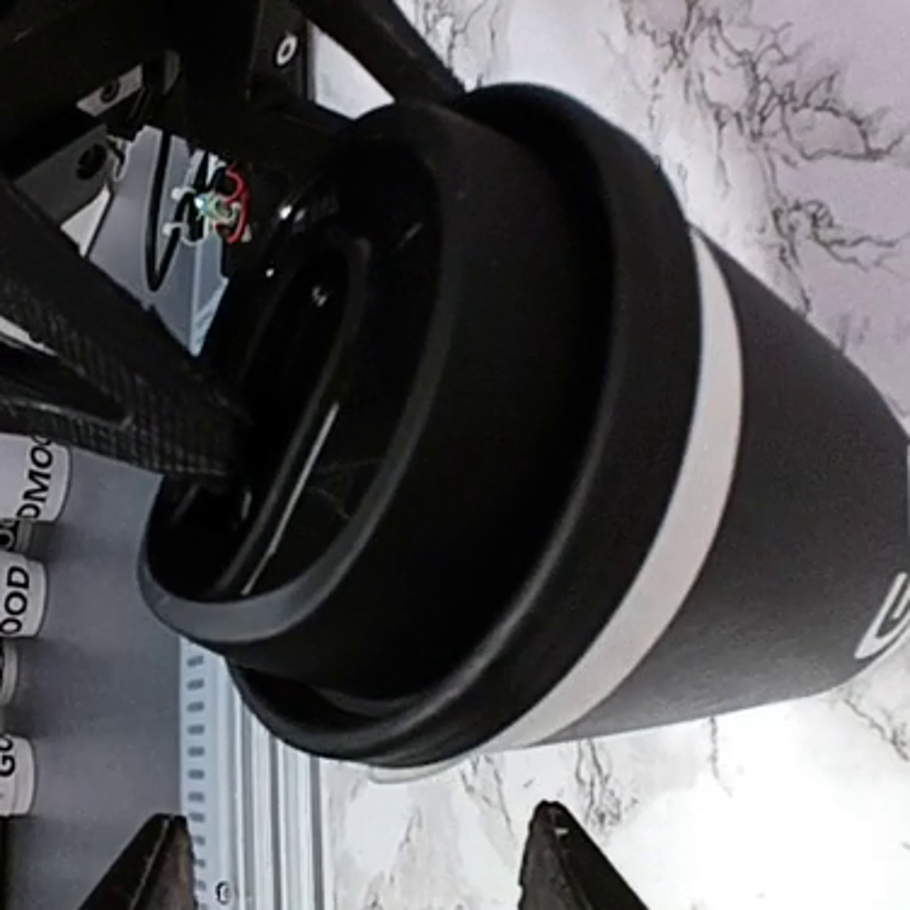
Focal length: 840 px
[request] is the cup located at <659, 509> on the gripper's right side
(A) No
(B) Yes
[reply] B
